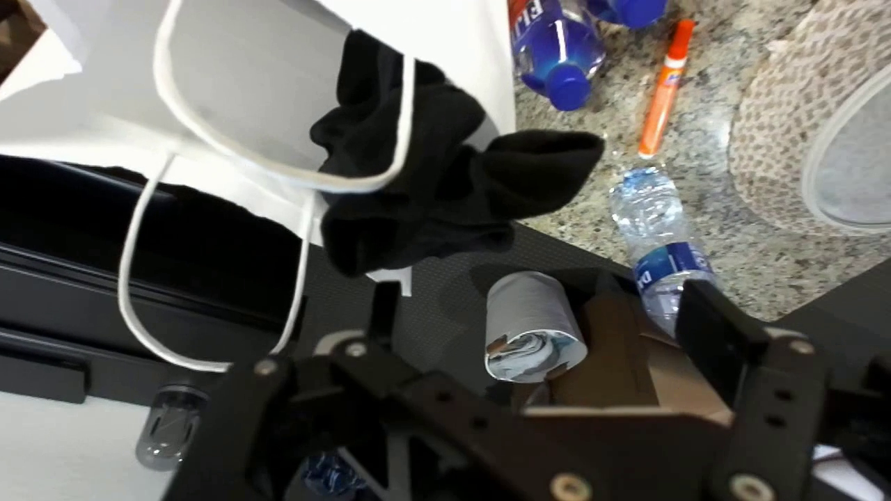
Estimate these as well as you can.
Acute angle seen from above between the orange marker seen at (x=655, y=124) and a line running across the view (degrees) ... 87 degrees
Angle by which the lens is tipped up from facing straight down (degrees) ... 49 degrees
